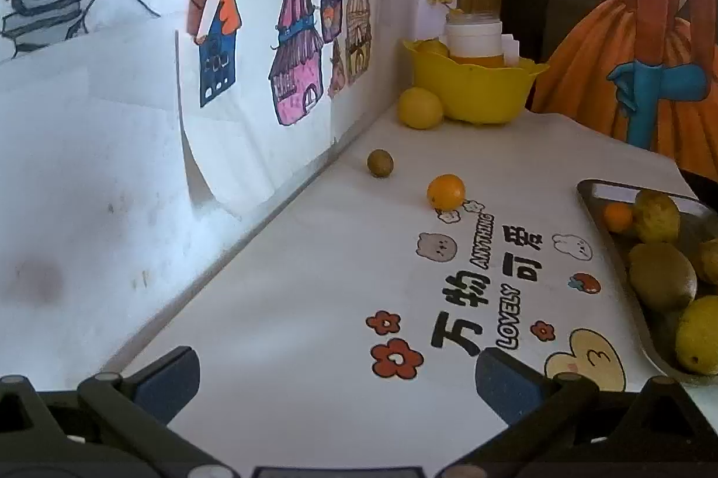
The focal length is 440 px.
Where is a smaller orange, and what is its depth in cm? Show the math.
Location: (445, 192)
Edges: (440, 175), (452, 210)
Span in the image = √((452 − 440)² + (210 − 175)²) = 37 px
Real span ≈ 3.2 cm
Distance = focal length × real span ÷ span in the image = 440 × 3.2 ÷ 37 = 38.1 cm
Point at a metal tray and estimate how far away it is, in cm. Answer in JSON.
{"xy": [701, 224], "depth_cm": 38.4}
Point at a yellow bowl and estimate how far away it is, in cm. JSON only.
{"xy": [474, 93], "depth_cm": 53.6}
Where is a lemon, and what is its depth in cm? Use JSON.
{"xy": [419, 105], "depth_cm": 53.7}
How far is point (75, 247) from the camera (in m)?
0.180
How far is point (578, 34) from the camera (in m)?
0.740
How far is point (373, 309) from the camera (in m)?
0.279
